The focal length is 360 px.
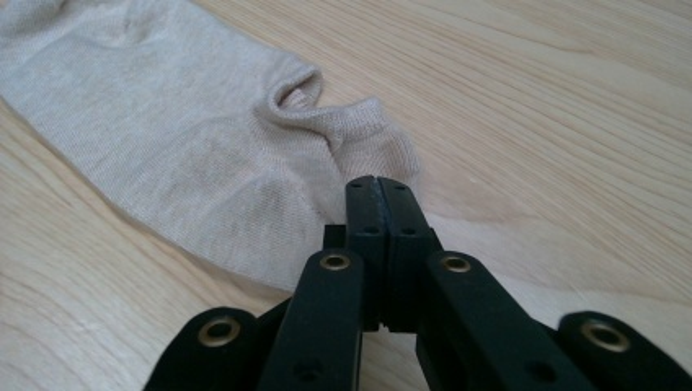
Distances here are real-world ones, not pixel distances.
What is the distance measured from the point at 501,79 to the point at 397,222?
106mm

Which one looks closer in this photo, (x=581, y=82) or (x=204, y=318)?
(x=204, y=318)

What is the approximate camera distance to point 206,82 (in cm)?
12.3

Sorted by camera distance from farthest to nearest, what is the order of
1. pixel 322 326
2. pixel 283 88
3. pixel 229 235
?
pixel 283 88, pixel 229 235, pixel 322 326

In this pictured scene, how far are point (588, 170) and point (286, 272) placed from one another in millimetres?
118

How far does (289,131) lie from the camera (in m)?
0.112

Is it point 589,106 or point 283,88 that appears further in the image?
point 589,106

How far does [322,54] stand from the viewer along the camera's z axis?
0.488 feet

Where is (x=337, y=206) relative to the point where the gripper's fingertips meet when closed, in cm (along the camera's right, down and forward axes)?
(-1.1, -0.6, -1.3)

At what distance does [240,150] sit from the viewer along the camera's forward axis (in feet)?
0.343

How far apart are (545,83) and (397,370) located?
13.2 centimetres

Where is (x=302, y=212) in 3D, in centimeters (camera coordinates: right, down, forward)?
(-1.1, 0.4, 9.7)

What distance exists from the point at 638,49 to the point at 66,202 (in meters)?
0.245

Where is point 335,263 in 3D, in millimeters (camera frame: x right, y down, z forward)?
(-2, 14, 72)

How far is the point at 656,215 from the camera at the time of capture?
12.6cm

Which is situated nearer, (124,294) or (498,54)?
(124,294)

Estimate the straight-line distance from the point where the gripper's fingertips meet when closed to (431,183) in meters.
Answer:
0.027

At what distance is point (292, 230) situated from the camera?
95mm

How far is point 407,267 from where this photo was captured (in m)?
0.075

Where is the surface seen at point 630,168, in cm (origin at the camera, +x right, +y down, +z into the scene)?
(11.0, -1.1, 13.5)

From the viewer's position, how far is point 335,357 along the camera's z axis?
50 millimetres

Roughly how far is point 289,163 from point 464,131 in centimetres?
7.1

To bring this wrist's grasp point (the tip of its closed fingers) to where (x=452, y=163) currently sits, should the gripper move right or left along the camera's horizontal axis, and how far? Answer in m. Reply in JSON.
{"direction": "right", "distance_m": 0.030}

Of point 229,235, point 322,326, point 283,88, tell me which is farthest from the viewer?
point 283,88

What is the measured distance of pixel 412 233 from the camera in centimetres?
7.7

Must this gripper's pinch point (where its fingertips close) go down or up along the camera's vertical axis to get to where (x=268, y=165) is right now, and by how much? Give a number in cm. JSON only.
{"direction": "up", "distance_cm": 1.7}
